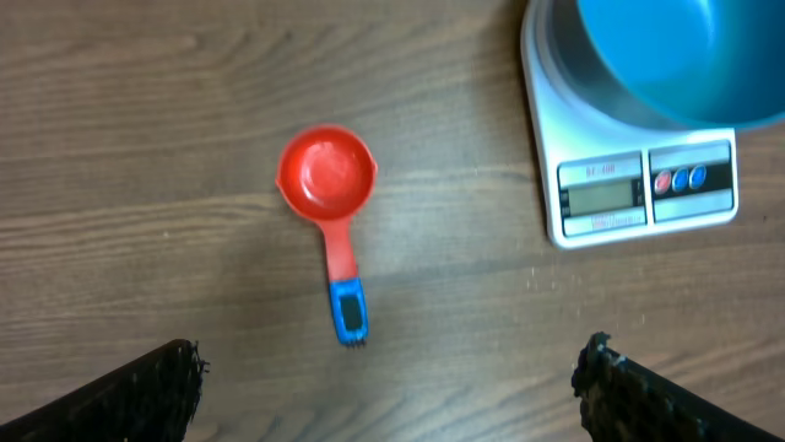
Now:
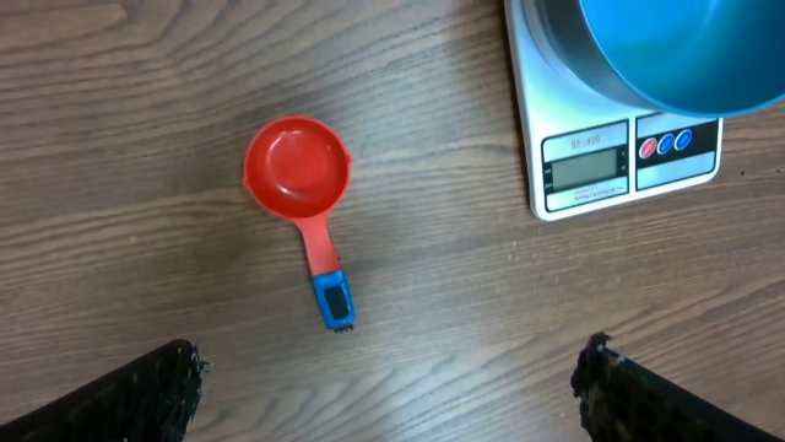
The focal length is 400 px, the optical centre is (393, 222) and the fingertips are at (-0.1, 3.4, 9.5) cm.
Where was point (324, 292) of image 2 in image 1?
[339, 301]
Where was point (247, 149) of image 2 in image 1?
[282, 153]
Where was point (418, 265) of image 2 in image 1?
[436, 284]
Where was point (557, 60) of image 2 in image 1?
[569, 92]
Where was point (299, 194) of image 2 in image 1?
[326, 199]
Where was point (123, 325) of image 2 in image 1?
[140, 320]
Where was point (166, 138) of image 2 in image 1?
[211, 145]
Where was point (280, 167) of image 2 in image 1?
[310, 173]
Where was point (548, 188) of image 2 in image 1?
[565, 213]
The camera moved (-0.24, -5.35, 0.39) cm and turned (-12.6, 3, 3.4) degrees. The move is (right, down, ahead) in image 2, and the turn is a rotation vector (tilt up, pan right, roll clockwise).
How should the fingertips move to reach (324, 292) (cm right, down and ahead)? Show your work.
In image 1: (339, 301)
Lens distortion: small
Corrected for the turn = (339, 301) rotated by (12.6, -3, -3.4) degrees = (321, 216)
Shift in y = 216 - 292 = -76 px
Pixels from centre = 216 - 222 = -6 px
Depth = (focal length * move down - pixels from centre * move ahead) / shift = (400 * (-5.35) - (-6) * 0.39) / (-76) = (-2140 - (-2.34)) / (-76) = -2137.66 / (-76) = 28.1 cm
Right of the camera = (x - centre x) * depth / focal length = (324 - 393) * 28.1 / 400 = -4.8 cm
Down from the camera = (y - centre y) * depth / focal length = (292 - 222) * 28.1 / 400 = 4.9 cm
From the fingertips = (right, down, depth) - fingertips = (-4.8, 4.9, 28.1) - (-0.1, 3.4, 9.5) = (-4.7, 1.5, 18.6) cm
Between the fingers? no
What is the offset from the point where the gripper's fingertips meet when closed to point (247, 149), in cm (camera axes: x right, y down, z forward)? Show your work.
In image 1: (282, 153)
Lens distortion: small
Corrected for the turn = (282, 153) rotated by (12.6, -3, -3.4) degrees = (244, 63)
Shift in y = 63 - 149 = -86 px
Pixels from centre = 63 - 222 = -159 px
Depth = (focal length * move down - pixels from centre * move ahead) / shift = (400 * (-5.35) - (-159) * 0.39) / (-86) = (-2140 - (-62.01)) / (-86) = -2077.99 / (-86) = 24.2 cm
Right of the camera = (x - centre x) * depth / focal length = (247 - 393) * 24.2 / 400 = -8.8 cm
Down from the camera = (y - centre y) * depth / focal length = (149 - 222) * 24.2 / 400 = -4.4 cm
From the fingertips = (right, down, depth) - fingertips = (-8.8, -4.4, 24.2) - (-0.1, 3.4, 9.5) = (-8.7, -7.8, 14.7) cm
Between the fingers? no
